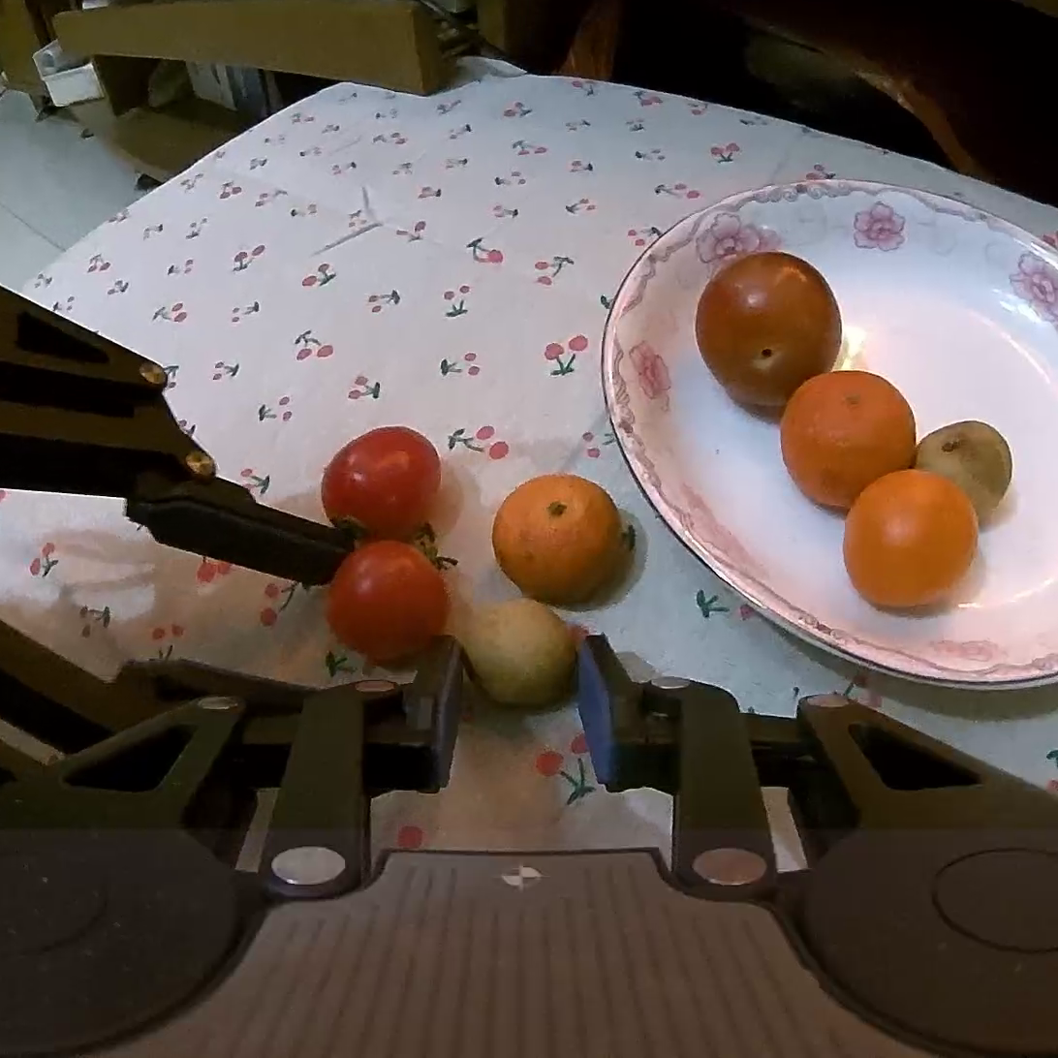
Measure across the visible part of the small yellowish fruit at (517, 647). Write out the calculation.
Real size ≈ 2.4 cm
Endpoints: (509, 708), (525, 599)
Size in pixels = √((525 − 509)² + (708 − 599)²) = 110 px
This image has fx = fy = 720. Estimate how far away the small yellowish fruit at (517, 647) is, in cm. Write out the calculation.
Distance = focal length × real size / size in pixels = 720 × 2.4 / 110 = 15.7 cm
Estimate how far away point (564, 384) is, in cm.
22.1
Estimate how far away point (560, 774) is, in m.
0.153
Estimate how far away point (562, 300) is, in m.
0.244
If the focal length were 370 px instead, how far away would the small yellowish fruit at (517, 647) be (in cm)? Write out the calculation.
Distance = focal length × real size / size in pixels = 370 × 2.4 / 110 = 8.1 cm
